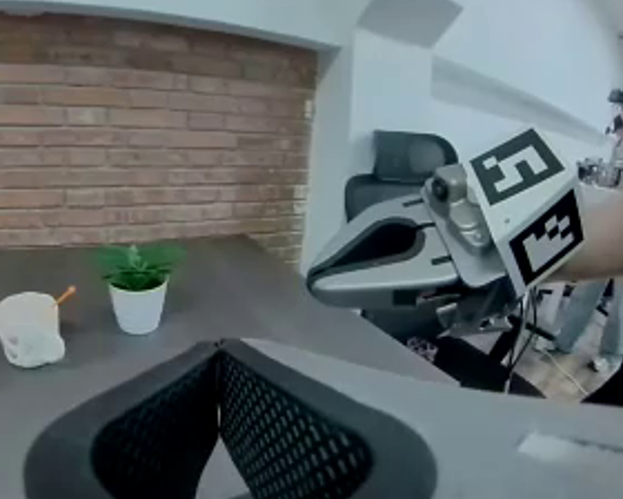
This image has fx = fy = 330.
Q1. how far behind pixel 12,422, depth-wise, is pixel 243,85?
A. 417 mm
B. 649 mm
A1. B

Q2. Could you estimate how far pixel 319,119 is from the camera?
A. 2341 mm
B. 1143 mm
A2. B

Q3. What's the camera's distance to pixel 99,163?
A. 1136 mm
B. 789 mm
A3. B

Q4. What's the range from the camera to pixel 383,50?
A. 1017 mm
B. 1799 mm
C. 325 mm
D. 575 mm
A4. A

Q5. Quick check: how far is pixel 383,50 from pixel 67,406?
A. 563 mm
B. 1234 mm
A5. B

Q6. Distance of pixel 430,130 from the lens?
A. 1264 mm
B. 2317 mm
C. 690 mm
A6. A

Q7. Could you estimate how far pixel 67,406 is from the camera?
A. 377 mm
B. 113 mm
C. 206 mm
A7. A

